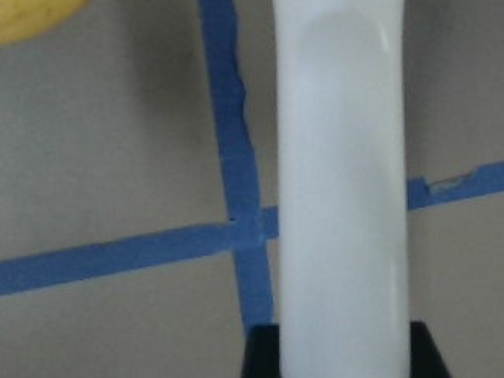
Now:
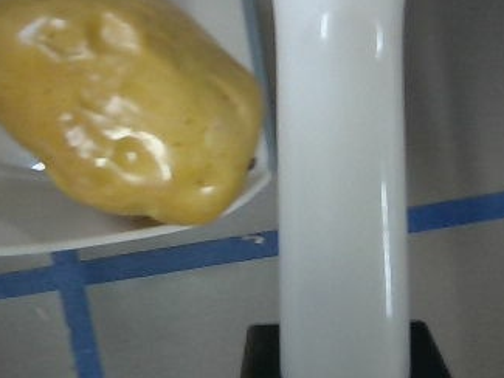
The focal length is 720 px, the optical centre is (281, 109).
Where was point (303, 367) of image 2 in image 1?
moved
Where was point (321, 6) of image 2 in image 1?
moved
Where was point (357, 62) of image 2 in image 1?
moved
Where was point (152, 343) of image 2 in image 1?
out of view
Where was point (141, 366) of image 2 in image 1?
out of view
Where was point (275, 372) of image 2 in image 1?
on the gripper
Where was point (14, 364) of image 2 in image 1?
out of view
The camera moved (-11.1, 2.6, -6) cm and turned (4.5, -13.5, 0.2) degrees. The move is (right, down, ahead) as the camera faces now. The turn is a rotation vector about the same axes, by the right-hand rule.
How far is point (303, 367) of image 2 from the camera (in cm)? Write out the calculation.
Same point in image 1: it moved, so can't triangulate
Estimated depth ≈ 12.6 cm
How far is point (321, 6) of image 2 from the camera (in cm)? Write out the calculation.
Same point in image 1: it moved, so can't triangulate
Estimated depth ≈ 12.8 cm
